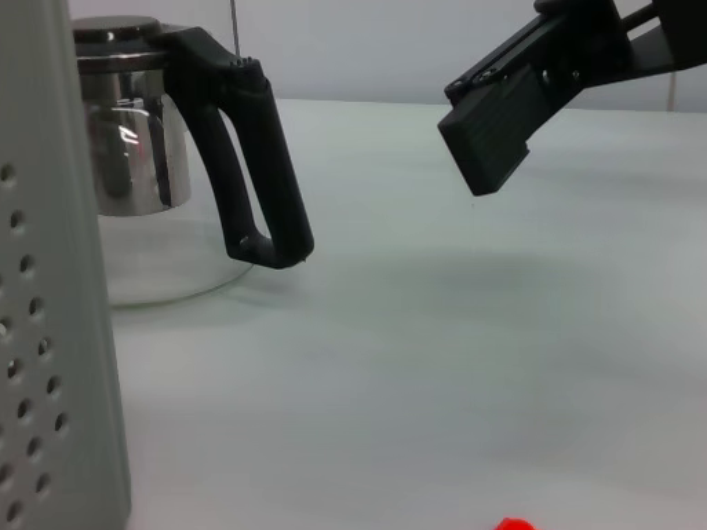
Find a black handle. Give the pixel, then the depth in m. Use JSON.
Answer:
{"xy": [263, 152], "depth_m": 0.357}

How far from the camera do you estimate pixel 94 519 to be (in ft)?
0.716

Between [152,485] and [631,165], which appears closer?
[152,485]

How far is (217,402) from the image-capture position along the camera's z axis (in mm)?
317

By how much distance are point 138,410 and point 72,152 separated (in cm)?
14.5

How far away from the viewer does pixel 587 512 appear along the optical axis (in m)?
0.252

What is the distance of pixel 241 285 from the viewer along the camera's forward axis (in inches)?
16.25

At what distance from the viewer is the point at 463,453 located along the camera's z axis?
11.09 inches

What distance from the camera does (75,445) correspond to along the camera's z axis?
0.676ft

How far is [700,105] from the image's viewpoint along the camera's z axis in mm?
702

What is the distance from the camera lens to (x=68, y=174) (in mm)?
194

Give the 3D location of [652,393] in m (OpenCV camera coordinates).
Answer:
(0.111, 0.048, 0.311)

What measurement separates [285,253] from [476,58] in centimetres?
42.7

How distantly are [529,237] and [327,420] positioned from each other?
0.199 meters

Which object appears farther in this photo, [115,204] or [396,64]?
[396,64]

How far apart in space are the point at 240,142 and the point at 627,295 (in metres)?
0.189

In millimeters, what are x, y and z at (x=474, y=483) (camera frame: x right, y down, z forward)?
(39, 70, 267)

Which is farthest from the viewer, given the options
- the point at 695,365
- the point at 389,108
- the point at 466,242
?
the point at 389,108
